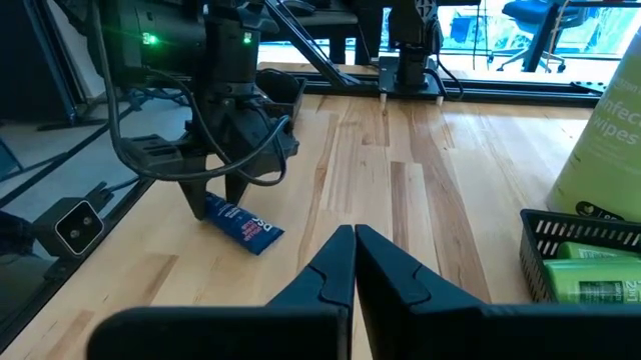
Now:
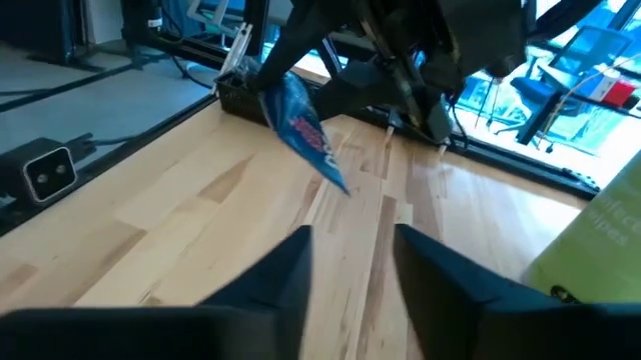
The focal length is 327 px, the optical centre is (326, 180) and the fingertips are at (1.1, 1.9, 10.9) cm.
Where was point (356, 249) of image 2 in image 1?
[374, 220]
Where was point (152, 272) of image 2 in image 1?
[193, 289]
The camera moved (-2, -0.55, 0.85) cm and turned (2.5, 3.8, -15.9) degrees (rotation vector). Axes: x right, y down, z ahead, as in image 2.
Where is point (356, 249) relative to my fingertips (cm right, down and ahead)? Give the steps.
In image 1: (374, 220)
Lens distortion: small
Corrected for the turn = (374, 220) rotated by (-2.5, -3.8, 15.9) degrees = (338, 243)
Disparity in x = 338 − 356 = -18 px
Pixels from centre = 338 − 326 = 12 px
Depth = (focal length × move right − pixels from centre × move ahead) / disparity = (327 × (-2) − 12 × 0.85) / (-18) = (-654 − 10.2) / (-18) = -664.2 / (-18) = 36.9 cm
Right of the camera = (x − centre x) × depth / focal length = (356 − 326) × 36.9 / 327 = 3.4 cm
Down from the camera = (y − centre y) × depth / focal length = (249 − 180) × 36.9 / 327 = 7.8 cm
From the fingertips = (right, down, depth) − fingertips = (3.4, 7.8, 36.9) − (1.1, 1.9, 10.9) = (2.3, 5.9, 26.0) cm
Is that point where the fingertips would close? no
